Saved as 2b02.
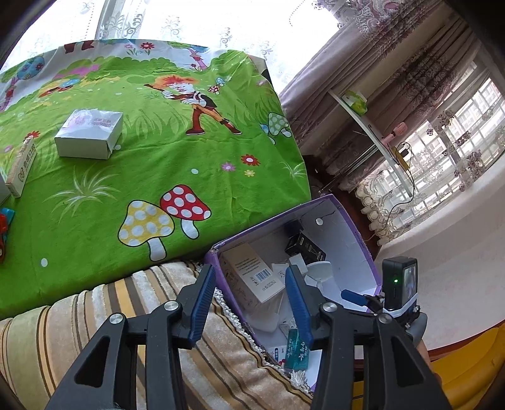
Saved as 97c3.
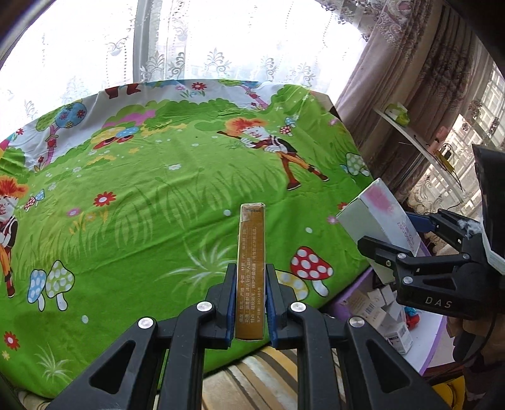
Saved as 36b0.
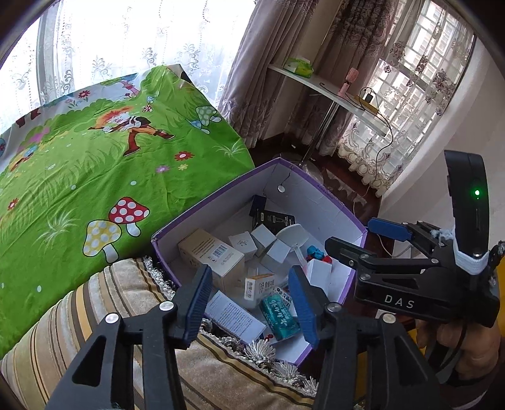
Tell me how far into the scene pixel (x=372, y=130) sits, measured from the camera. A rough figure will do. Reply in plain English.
The photo places pixel (x=372, y=130) at a depth of 1.22 metres.
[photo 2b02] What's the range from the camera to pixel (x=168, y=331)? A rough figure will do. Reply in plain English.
The z-distance from the camera to pixel (x=168, y=331) is 0.06 metres.
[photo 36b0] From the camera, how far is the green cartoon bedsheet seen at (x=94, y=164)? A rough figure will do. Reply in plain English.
The green cartoon bedsheet seen at (x=94, y=164) appears at a camera distance of 0.27 metres.
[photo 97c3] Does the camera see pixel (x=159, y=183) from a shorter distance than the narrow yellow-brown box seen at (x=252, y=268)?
no
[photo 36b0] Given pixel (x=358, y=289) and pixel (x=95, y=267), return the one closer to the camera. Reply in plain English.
From the camera's viewpoint, the closer of pixel (x=358, y=289) and pixel (x=95, y=267) is pixel (x=358, y=289).
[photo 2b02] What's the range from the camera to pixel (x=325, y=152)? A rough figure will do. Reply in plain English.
The camera is separated from pixel (x=325, y=152) by 1.57 metres.
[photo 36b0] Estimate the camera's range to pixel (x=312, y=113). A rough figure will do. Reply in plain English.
The camera sees pixel (x=312, y=113) at a depth of 1.38 metres.
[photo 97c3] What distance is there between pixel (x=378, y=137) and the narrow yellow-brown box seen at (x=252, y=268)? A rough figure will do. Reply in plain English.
The segment joining pixel (x=378, y=137) and the narrow yellow-brown box seen at (x=252, y=268) has a length of 1.55 metres.
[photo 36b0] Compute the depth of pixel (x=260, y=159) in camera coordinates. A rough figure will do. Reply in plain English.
The estimated depth of pixel (x=260, y=159) from the camera is 1.40 metres.
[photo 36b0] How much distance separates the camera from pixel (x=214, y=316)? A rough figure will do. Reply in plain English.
The range from the camera to pixel (x=214, y=316) is 0.20 metres.
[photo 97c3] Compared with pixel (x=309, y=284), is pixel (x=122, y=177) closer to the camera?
no
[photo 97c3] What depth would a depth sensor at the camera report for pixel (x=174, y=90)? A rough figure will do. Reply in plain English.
Looking through the camera, pixel (x=174, y=90) is about 0.43 metres away.
